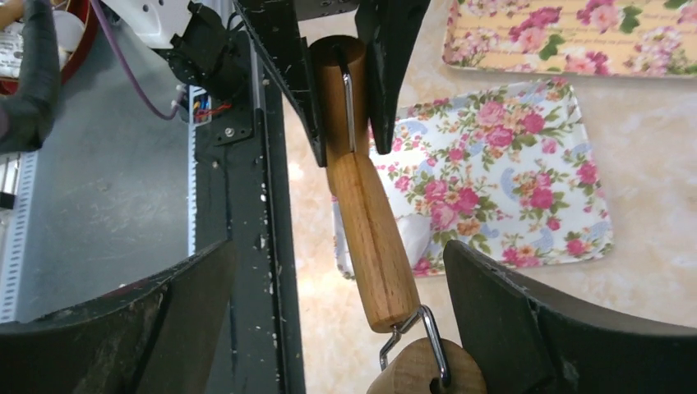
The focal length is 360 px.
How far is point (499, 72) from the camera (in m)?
0.45
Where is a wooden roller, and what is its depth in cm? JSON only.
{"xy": [388, 291], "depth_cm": 13.9}
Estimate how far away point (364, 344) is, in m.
0.41
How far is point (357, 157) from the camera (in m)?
0.18
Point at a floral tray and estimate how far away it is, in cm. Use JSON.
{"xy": [596, 37], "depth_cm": 41.8}
